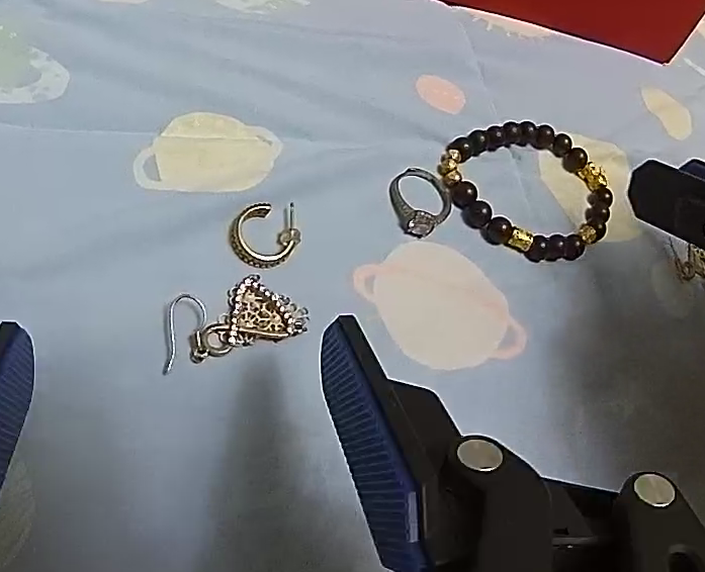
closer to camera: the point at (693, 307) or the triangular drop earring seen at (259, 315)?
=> the triangular drop earring seen at (259, 315)
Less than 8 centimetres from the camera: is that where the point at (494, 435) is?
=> no
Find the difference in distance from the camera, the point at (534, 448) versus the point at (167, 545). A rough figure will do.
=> ~4 centimetres
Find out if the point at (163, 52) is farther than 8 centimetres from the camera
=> yes
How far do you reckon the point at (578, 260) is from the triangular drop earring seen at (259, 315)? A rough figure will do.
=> ~11 centimetres
